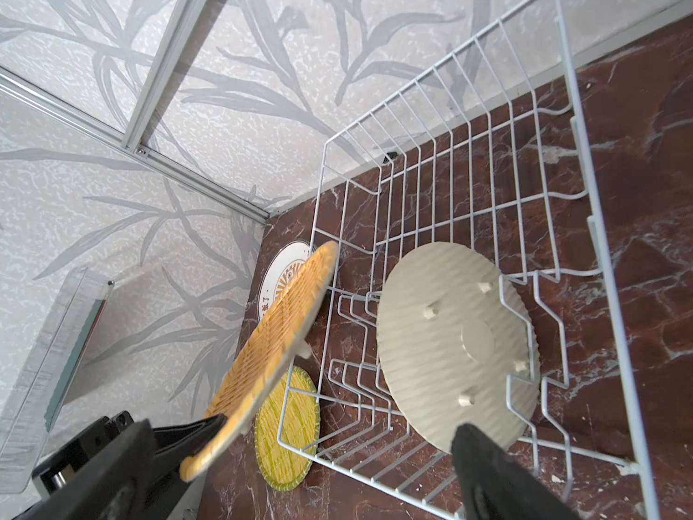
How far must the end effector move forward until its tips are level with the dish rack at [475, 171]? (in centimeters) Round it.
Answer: Approximately 38 centimeters
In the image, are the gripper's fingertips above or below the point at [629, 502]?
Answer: Above
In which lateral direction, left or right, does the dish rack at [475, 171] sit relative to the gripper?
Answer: Right
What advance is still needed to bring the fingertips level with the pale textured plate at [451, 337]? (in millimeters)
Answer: Approximately 152 millimeters
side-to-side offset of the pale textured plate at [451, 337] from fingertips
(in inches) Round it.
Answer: Right by 5 inches
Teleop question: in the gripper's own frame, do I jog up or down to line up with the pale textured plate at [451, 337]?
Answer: Down
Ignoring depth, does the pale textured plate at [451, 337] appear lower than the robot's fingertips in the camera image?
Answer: No
